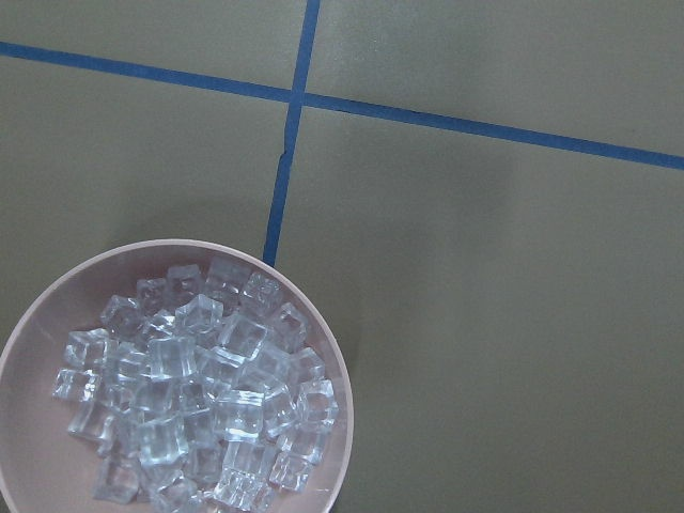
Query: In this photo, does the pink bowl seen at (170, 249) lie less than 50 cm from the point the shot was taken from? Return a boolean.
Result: True
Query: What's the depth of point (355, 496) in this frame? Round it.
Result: 37 cm.
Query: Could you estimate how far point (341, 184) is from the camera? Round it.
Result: 38 cm.
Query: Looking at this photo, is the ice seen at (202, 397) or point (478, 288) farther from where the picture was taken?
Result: Point (478, 288).
